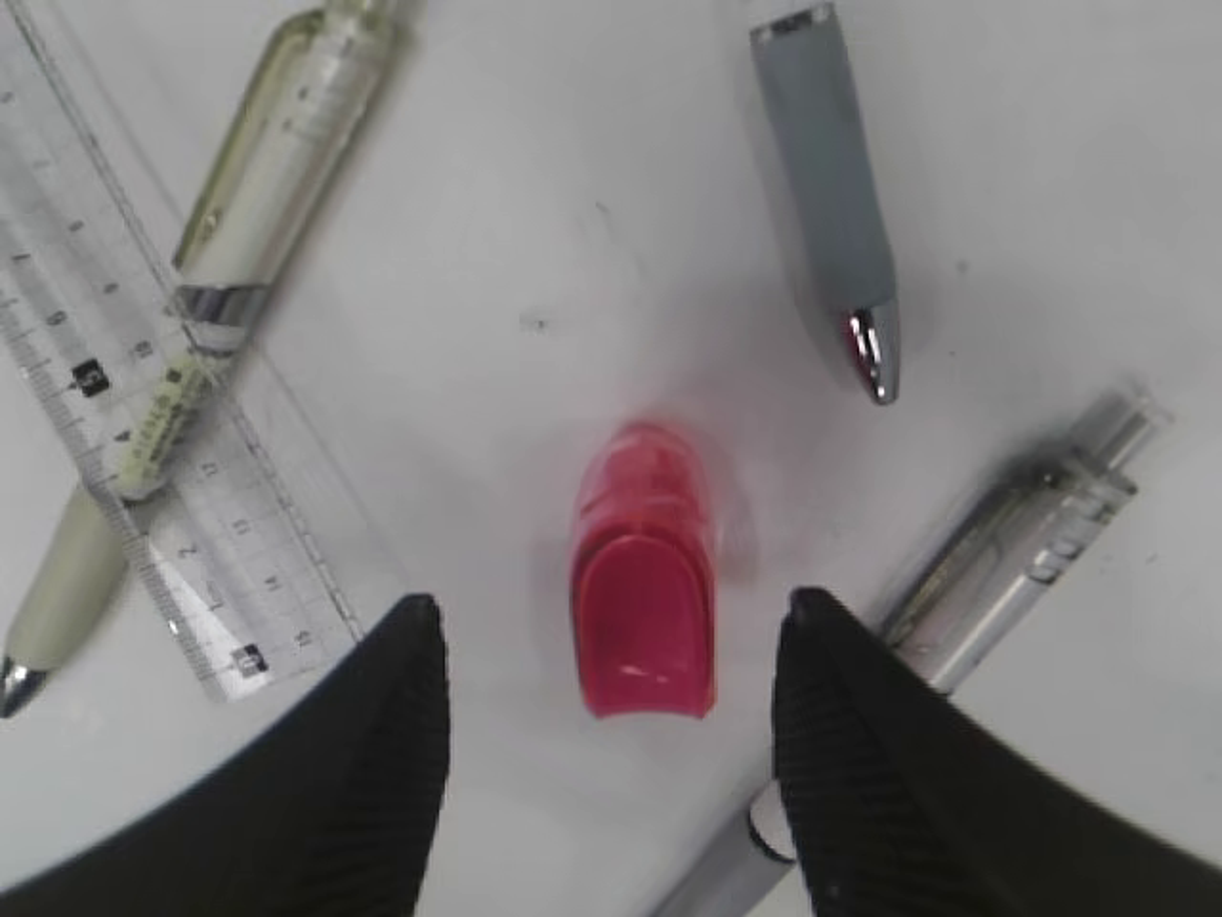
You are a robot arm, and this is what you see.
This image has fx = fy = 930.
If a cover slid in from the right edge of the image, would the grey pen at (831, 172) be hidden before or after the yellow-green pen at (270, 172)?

before

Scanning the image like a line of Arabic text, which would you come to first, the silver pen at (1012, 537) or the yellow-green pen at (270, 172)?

the silver pen

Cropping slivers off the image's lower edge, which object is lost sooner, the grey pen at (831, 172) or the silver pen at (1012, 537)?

the silver pen

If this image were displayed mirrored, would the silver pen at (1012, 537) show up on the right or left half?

left

